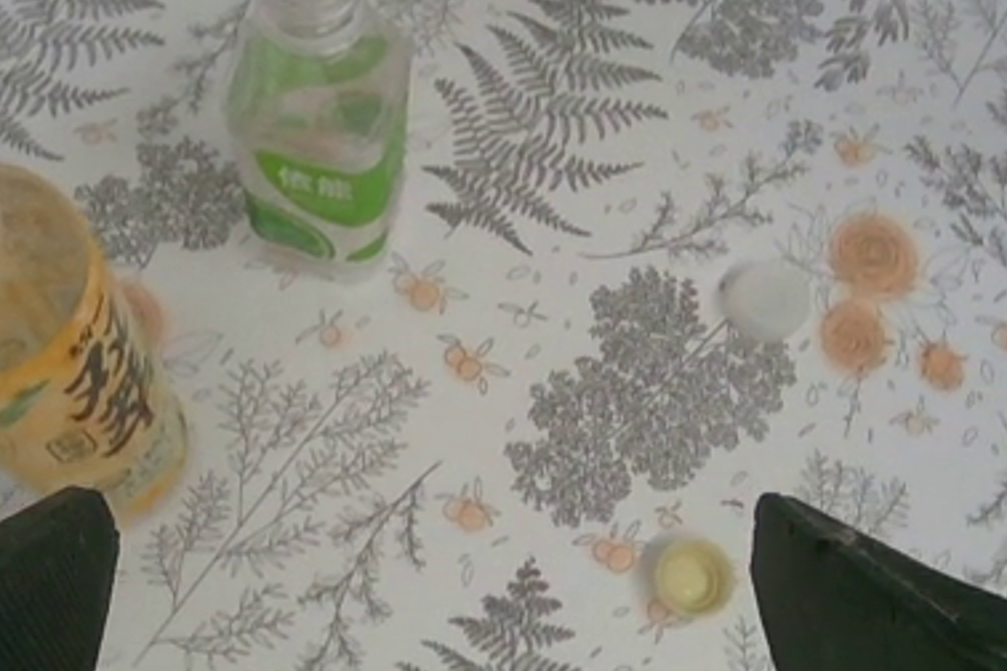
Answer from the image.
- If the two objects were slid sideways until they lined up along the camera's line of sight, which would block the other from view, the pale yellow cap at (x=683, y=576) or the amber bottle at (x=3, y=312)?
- the amber bottle
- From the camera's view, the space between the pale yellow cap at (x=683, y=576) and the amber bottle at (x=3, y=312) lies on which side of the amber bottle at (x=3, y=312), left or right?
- right
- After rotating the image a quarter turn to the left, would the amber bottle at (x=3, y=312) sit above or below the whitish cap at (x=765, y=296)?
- below
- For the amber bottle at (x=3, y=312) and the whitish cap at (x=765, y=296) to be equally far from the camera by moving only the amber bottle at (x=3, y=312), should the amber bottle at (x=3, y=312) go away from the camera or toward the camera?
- away from the camera
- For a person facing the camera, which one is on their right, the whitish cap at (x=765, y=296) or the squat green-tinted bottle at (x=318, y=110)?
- the squat green-tinted bottle
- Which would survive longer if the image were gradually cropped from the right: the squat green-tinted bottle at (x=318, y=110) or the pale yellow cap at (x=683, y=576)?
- the squat green-tinted bottle
